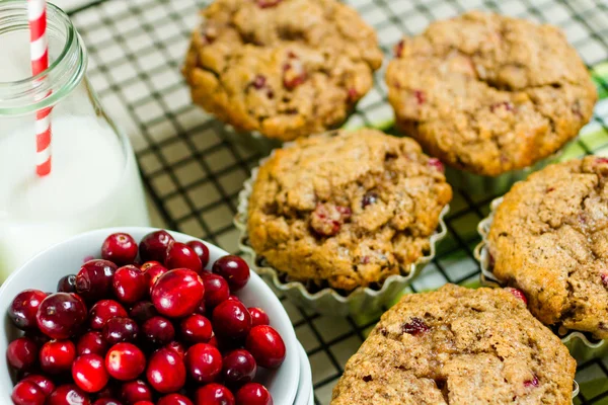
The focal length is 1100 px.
What's the camera depth reading for the muffin at (489,92)?
A. 0.410 m
B. 0.260 m
C. 0.166 m
D. 0.644 m
A
Measure the width of the red cranberry at (177,293) from the image.
0.015 m.
Looking at the white paper cupcake liner at (329,295), how wide is it?
A. 0.060 m
B. 0.085 m
A
Report the point-to-point distance between the white paper cupcake liner at (329,295) and the muffin at (489,92).
A. 0.141 m
B. 0.100 m
C. 0.197 m
D. 0.072 m
B
Check whether the width of the muffin at (489,92) is under 0.2 m.
A. Yes
B. No
A
What's the camera depth reading for the white paper cupcake liner at (329,295)?
A. 0.122 m
B. 0.178 m
C. 0.258 m
D. 0.376 m
D
